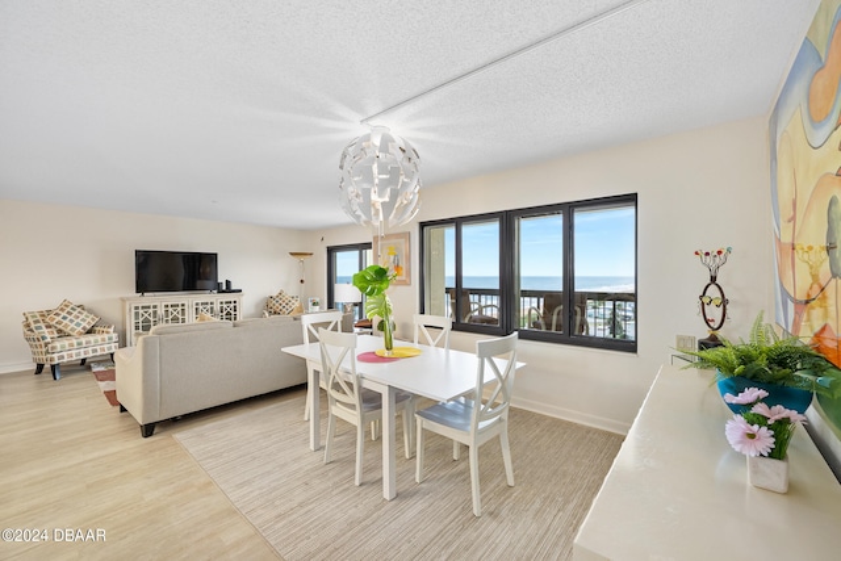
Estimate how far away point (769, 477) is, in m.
0.869
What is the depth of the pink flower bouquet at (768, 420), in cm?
86.8
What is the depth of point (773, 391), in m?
0.988
